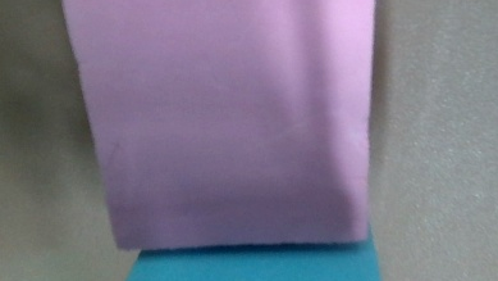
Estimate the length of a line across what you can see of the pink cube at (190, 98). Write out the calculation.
Actual span ≈ 5.8 cm
Endpoints: (86, 102), (369, 92)
Span in the image = sqrt((369 - 86)^2 + (102 - 92)^2) = 283 px
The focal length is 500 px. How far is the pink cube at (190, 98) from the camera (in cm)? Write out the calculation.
Distance = focal length * actual span / span in the image = 500 * 5.8 / 283 = 10.2 cm
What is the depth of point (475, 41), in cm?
15.6
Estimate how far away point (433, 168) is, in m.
0.174
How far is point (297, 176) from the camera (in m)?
0.109
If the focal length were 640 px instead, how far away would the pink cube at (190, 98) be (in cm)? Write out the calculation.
Distance = focal length * actual span / span in the image = 640 * 5.8 / 283 = 13.1 cm
